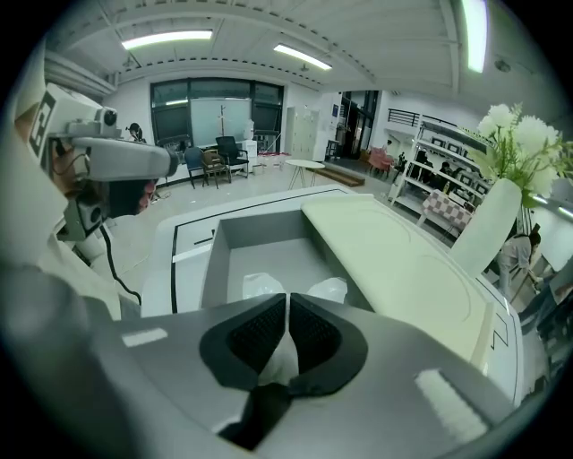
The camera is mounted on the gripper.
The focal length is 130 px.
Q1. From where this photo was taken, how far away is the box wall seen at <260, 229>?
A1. roughly 19 cm

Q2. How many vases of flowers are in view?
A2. Just one vase

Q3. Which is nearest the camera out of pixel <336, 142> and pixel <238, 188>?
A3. pixel <238, 188>

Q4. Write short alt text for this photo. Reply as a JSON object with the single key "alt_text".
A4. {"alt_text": "Fisheye view past a black gripper toward a grey bin and a pale green board on a white table, in a bright room with chairs and shelves."}

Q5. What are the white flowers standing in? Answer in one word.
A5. Vase

